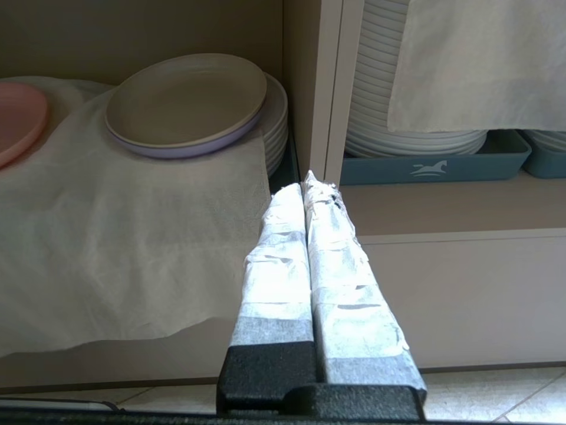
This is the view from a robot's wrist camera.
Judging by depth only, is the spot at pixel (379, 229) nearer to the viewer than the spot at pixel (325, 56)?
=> No
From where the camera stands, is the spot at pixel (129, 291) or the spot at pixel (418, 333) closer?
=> The spot at pixel (129, 291)
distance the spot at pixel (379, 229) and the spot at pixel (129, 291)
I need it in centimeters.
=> 29.1 cm
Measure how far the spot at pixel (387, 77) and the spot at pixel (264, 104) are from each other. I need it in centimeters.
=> 14.0 cm
